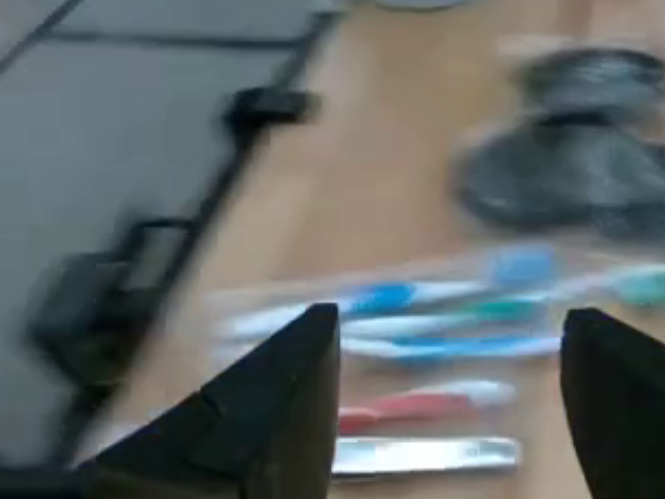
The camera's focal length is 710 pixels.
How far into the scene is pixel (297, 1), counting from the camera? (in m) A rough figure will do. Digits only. 0.55
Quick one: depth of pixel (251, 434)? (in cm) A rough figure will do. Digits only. 7
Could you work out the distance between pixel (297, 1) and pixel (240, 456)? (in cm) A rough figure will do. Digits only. 53
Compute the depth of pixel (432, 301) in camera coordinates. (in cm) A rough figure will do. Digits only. 32
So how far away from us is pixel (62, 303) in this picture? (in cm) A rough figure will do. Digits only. 30
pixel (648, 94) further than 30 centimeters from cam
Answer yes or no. yes
